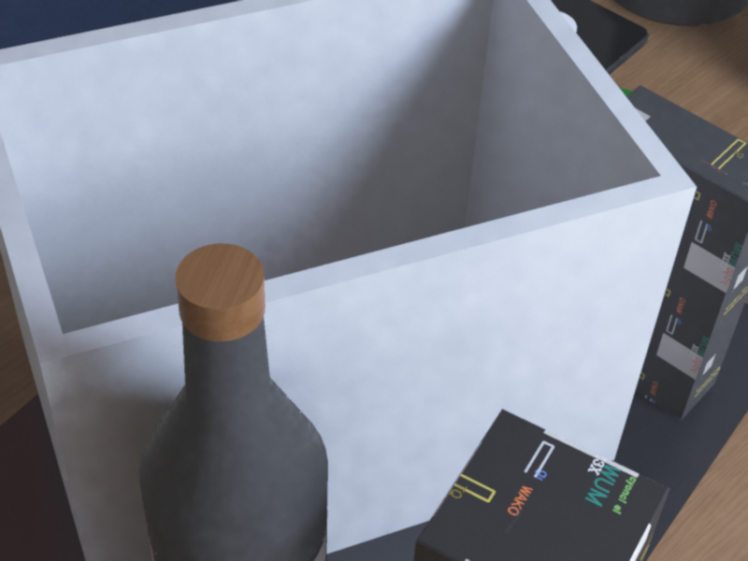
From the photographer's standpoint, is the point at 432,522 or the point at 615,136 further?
the point at 615,136

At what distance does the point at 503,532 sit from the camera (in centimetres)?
48.1

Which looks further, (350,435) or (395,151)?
(395,151)

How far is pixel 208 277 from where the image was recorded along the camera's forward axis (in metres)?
0.448

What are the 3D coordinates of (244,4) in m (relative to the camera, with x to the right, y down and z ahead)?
(-0.067, -0.142, 0.682)

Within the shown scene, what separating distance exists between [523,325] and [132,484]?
0.197 metres

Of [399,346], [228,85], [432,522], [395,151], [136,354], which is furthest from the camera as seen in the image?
[395,151]

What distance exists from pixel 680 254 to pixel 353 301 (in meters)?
0.223

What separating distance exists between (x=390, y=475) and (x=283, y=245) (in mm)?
189

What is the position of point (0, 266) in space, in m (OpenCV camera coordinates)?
(-0.240, -0.009, 0.851)

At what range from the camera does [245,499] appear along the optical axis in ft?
1.641

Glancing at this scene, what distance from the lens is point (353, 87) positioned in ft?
2.433

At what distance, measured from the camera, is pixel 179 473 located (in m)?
0.502

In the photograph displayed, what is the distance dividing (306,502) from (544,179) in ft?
0.927

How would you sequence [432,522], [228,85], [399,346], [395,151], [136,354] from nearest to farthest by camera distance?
[432,522] → [136,354] → [399,346] → [228,85] → [395,151]

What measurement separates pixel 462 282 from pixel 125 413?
0.516 feet

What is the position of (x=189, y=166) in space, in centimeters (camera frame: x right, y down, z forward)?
(-10.3, -6.3, 73.8)

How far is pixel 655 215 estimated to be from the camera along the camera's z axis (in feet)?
1.994

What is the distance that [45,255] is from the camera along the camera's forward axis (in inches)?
29.34

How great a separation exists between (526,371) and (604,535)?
18.7cm

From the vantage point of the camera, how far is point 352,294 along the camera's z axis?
1.854ft

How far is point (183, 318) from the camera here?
45.2 cm
